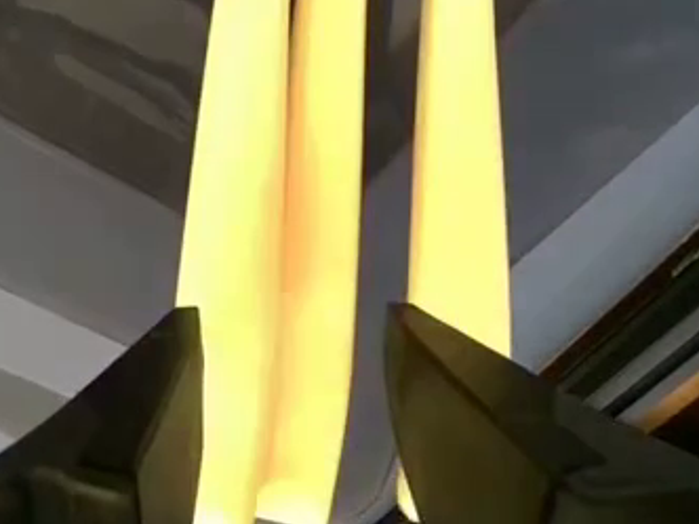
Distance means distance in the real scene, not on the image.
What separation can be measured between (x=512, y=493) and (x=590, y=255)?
15.1cm

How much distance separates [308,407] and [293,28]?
0.062m

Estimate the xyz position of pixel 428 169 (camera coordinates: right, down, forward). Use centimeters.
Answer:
(1.2, -1.5, 11.6)

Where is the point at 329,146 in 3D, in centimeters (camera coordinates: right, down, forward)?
(-0.4, -1.9, 10.9)

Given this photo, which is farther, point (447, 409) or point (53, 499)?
point (447, 409)

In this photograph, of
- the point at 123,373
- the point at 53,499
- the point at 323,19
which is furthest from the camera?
the point at 323,19

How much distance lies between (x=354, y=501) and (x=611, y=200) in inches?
5.88

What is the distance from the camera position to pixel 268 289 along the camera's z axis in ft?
0.345

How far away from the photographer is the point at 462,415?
7.9cm

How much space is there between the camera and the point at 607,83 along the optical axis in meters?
0.177

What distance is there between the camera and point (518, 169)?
190 mm

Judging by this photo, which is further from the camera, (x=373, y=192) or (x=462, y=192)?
(x=373, y=192)

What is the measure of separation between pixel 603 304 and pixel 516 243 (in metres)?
0.038

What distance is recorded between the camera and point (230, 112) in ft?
0.326

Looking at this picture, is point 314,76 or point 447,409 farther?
point 314,76

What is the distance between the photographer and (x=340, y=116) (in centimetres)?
10.9

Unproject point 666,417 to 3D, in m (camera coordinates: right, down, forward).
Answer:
(0.100, 0.050, 0.244)

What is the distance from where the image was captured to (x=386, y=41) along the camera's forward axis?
16.3 centimetres

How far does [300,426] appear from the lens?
0.116 metres

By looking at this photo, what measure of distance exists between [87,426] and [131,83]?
0.117 meters

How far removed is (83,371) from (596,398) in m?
0.163

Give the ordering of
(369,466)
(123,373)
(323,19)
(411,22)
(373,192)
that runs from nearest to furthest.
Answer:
(123,373) < (323,19) < (411,22) < (373,192) < (369,466)

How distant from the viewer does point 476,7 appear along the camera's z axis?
4.51 inches
